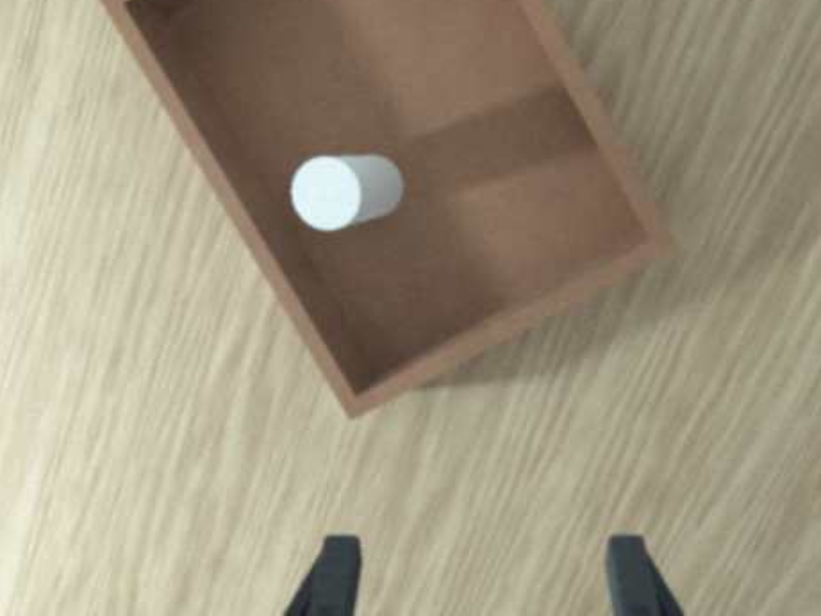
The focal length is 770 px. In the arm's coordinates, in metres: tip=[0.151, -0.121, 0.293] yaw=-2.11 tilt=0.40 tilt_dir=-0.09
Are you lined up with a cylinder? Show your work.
Cylinder: pixel (347, 190)
Going straight down, the gripper lands at: (570, 307)
Error right in the image ~ -0.075 m
Error up in the image ~ 0.051 m
Image right, in the arm's axes = (cos(yaw), sin(yaw)) = (cos(-2.11), sin(-2.11)) = (-0.513, -0.858)
Image up, in the arm's axes = (-sin(yaw), cos(yaw)) = (0.858, -0.513)
Move = error right * image right + error up * image up = -0.075 * (-0.513, -0.858) + 0.051 * (0.858, -0.513) = (0.082, 0.038) m
Target = tip + move = (0.151, -0.121) + (0.082, 0.038) = (0.233, -0.083) m
Length of the move = sqrt(0.082**2 + 0.038**2) = 0.090 m
Lined up (within 0.02 m)? 0.090 >= 0.02, so no
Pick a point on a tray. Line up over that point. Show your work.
Tray: pixel (420, 109)
Going straight down, the gripper lands at: (570, 307)
Error right in the image ~ -0.062 m
Error up in the image ~ 0.081 m
Image right, in the arm's axes = (cos(yaw), sin(yaw)) = (cos(-2.11), sin(-2.11)) = (-0.513, -0.858)
Image up, in the arm's axes = (-sin(yaw), cos(yaw)) = (0.858, -0.513)
Move = error right * image right + error up * image up = -0.062 * (-0.513, -0.858) + 0.081 * (0.858, -0.513) = (0.101, 0.012) m
Target = tip + move = (0.151, -0.121) + (0.101, 0.012) = (0.252, -0.109) m
Length of the move = sqrt(0.101**2 + 0.012**2) = 0.102 m
Lined up already (within 0.02 m)? 0.102 >= 0.02, so no
